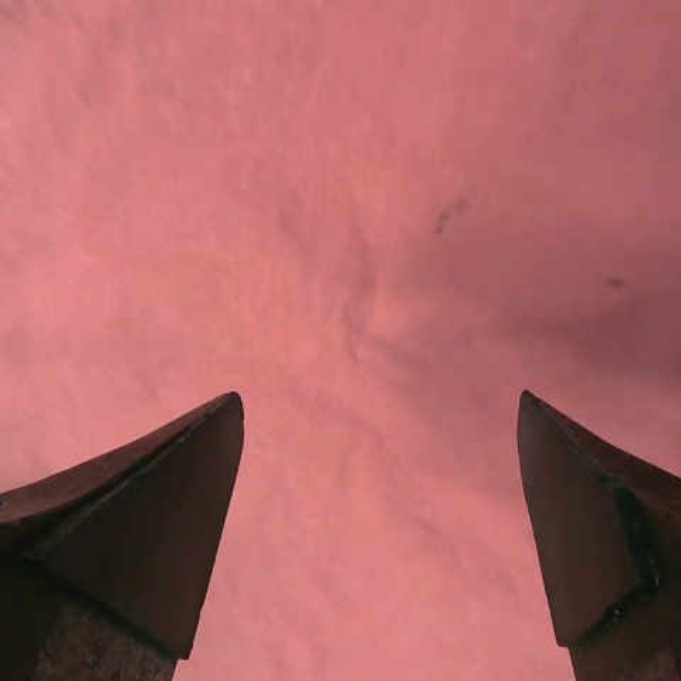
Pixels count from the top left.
What is the distance that the fingertips are from the cloth @ 375,219?
[A] 4 centimeters
[B] 7 centimeters
Answer:
B
